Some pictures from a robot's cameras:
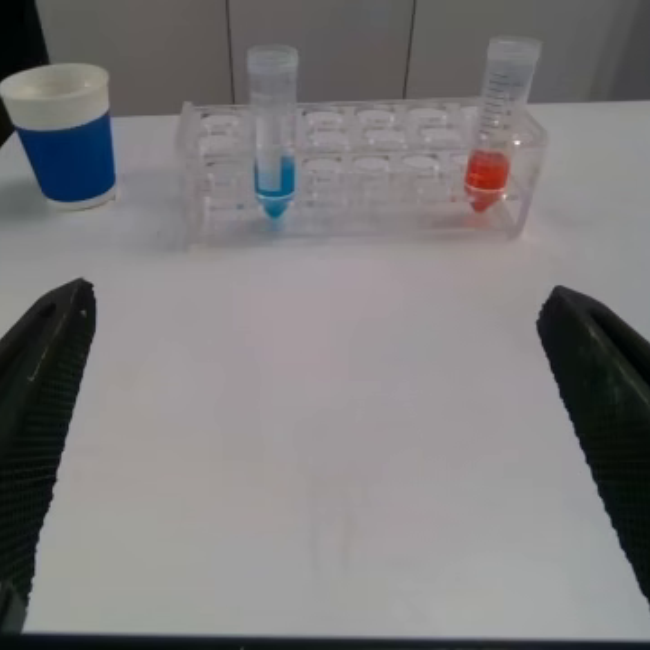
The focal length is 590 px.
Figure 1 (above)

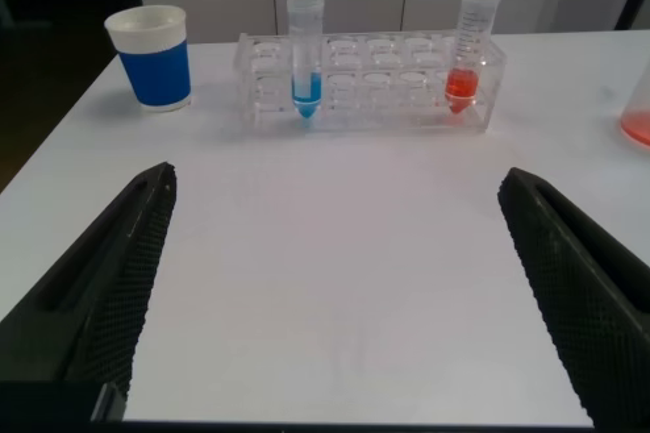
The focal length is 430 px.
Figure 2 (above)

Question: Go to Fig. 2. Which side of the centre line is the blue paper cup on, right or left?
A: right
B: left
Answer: B: left

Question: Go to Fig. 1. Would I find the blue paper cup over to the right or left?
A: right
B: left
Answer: B: left

